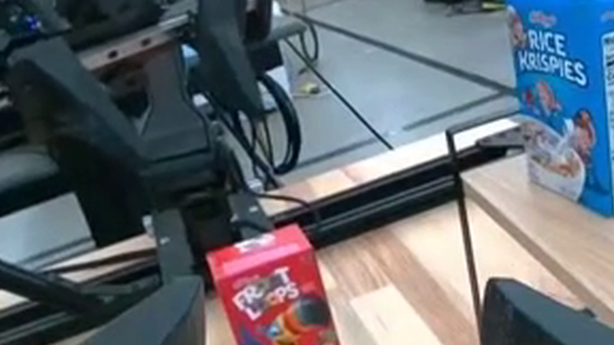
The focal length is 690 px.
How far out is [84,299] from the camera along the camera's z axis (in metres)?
0.668

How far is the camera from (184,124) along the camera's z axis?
0.648 m

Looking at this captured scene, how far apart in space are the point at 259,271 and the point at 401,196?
312 mm

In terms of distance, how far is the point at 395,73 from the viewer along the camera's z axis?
4.059 meters

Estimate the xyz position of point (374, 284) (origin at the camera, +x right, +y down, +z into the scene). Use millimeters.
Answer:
(62, 105, 641)

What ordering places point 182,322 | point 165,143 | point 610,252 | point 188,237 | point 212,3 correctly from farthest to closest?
point 188,237 > point 165,143 > point 212,3 > point 610,252 > point 182,322

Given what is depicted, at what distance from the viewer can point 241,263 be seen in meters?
0.480

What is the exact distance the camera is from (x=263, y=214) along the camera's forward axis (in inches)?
28.61

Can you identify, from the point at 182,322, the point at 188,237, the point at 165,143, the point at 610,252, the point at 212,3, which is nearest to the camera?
the point at 182,322

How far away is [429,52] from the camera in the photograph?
428.8cm

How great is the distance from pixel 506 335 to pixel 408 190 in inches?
26.67

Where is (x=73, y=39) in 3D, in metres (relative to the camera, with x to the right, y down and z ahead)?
(-0.128, -0.073, 0.374)

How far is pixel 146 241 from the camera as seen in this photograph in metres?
0.821

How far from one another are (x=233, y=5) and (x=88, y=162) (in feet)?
2.259

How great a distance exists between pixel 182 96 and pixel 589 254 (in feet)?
1.335

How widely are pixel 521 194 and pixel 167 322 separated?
14.45 inches

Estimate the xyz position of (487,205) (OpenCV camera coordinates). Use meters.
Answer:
(0.111, 0.021, 0.430)

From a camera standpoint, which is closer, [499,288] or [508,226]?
[499,288]

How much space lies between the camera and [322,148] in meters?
3.292

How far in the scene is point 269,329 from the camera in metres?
0.493

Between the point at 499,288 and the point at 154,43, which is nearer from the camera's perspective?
the point at 499,288

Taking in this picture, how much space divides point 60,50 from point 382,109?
10.655 feet

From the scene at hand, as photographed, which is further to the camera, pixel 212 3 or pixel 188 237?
pixel 188 237
